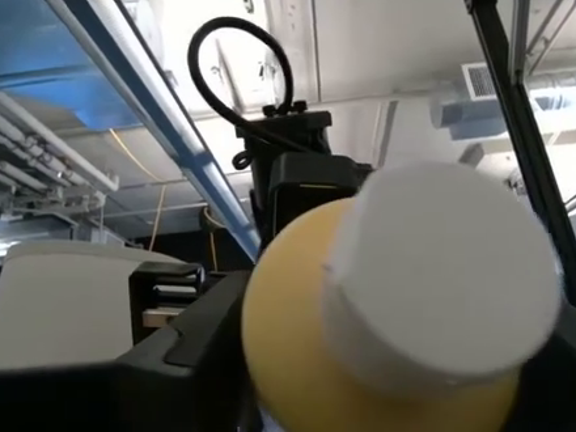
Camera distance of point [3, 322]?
42.4 cm
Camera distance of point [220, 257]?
471.6 cm
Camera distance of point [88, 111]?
226.8 cm
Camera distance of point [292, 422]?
6.8 cm
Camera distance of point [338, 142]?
367.0 cm
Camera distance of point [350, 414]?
6.5 cm
